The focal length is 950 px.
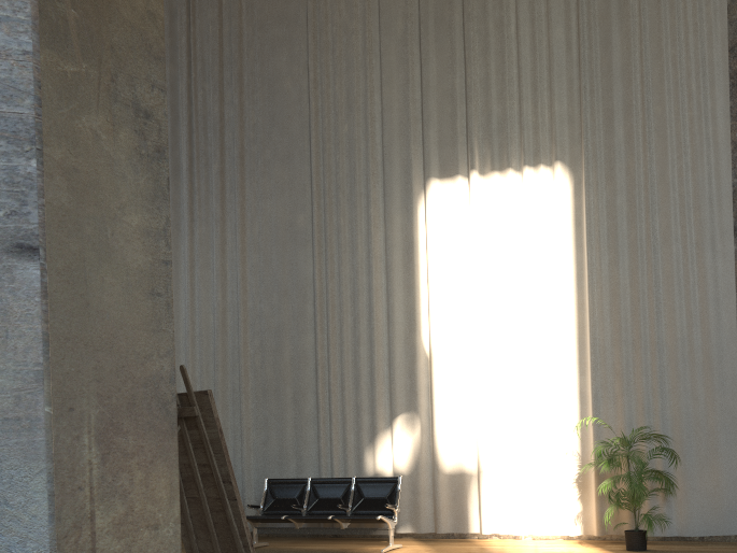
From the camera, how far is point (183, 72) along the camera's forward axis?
13712 mm

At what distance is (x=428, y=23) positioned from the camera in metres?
12.3

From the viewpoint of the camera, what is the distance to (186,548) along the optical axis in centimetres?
516

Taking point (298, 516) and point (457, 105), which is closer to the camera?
point (298, 516)

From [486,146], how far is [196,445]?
7674mm

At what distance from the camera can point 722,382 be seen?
10181 mm

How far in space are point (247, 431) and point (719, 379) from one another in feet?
19.8

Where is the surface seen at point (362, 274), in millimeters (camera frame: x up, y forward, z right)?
(9, 12195, -78)

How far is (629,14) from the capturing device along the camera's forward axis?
1122cm

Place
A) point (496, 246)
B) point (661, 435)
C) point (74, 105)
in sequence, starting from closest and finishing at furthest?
1. point (74, 105)
2. point (661, 435)
3. point (496, 246)

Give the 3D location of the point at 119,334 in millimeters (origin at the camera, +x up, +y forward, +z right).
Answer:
(-252, 4136, -1060)

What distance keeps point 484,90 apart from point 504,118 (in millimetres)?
452

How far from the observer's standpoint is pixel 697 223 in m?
10.6

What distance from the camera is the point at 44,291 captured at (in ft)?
8.86

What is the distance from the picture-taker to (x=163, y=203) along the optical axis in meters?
4.54

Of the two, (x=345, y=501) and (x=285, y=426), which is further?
(x=285, y=426)

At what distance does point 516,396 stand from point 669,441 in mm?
2079

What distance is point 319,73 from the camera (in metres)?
12.9

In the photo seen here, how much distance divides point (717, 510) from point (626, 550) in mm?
1215

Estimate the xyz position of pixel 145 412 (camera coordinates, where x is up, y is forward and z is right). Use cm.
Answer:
(-60, 422, -99)

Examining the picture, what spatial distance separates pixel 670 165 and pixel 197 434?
300 inches

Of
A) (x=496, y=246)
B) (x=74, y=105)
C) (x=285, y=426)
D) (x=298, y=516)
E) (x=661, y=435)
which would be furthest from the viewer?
(x=285, y=426)
